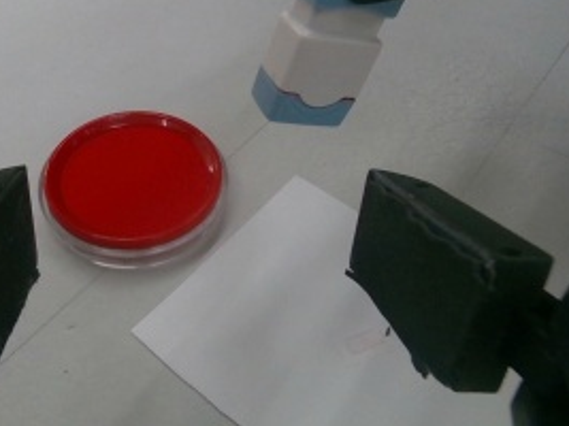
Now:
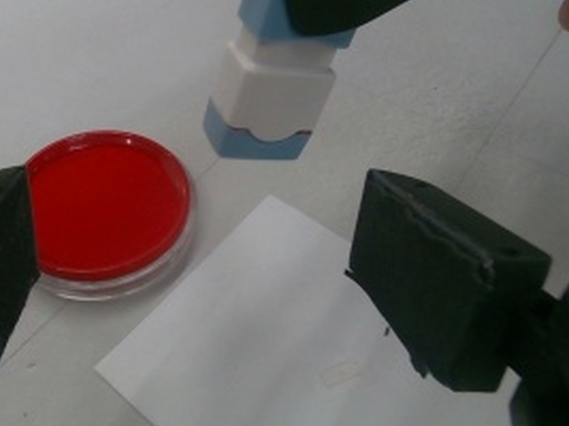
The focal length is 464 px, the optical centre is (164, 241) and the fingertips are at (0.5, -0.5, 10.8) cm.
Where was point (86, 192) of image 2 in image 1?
[121, 168]
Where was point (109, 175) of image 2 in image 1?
[144, 153]
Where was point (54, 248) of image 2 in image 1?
[92, 218]
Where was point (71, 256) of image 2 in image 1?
[109, 226]
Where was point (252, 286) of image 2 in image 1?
[280, 260]
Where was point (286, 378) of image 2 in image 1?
[311, 345]
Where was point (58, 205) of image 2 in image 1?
[95, 179]
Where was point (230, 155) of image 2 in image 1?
[279, 119]
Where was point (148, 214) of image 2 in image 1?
[181, 189]
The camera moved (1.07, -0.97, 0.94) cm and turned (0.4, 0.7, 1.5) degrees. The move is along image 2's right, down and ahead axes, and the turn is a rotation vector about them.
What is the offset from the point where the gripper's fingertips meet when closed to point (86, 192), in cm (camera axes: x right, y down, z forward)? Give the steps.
Same point in image 1: (121, 168)
Lens distortion: small
With the camera's turn undone = (121, 168) rotated by (-0.4, -0.7, -1.5) degrees = (113, 172)
Shift in x = 113 − 86 = 27 px
Pixels from centre = 113 − 164 = -51 px
Depth = (focal length × move right − pixels from centre × move ahead) / shift = (464 × 1.07 − (-51) × 0.94) / 27 = (496.48 − (-47.94)) / 27 = 544.42 / 27 = 20.2 cm
Right of the camera = (x − centre x) × depth / focal length = (86 − 164) × 20.2 / 464 = -3.4 cm
Down from the camera = (y − centre y) × depth / focal length = (192 − 241) × 20.2 / 464 = -2.1 cm
Offset = (right, down, depth) − fingertips = (-3.4, -2.1, 20.2) − (0.5, -0.5, 10.8) = (-3.9, -1.6, 9.4) cm
Between the fingers? no
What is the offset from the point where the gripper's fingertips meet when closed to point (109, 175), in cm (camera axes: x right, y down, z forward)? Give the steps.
Same point in image 1: (144, 153)
Lens distortion: small
With the camera's turn undone = (144, 153) rotated by (-0.4, -0.7, -1.5) degrees = (136, 157)
Shift in x = 136 − 109 = 27 px
Pixels from centre = 136 − 164 = -28 px
Depth = (focal length × move right − pixels from centre × move ahead) / shift = (464 × 1.07 − (-28) × 0.94) / 27 = (496.48 − (-26.32)) / 27 = 522.8 / 27 = 19.4 cm
Right of the camera = (x − centre x) × depth / focal length = (109 − 164) × 19.4 / 464 = -2.3 cm
Down from the camera = (y − centre y) × depth / focal length = (175 − 241) × 19.4 / 464 = -2.8 cm
Offset = (right, down, depth) − fingertips = (-2.3, -2.8, 19.4) − (0.5, -0.5, 10.8) = (-2.8, -2.3, 8.6) cm
Between the fingers? no
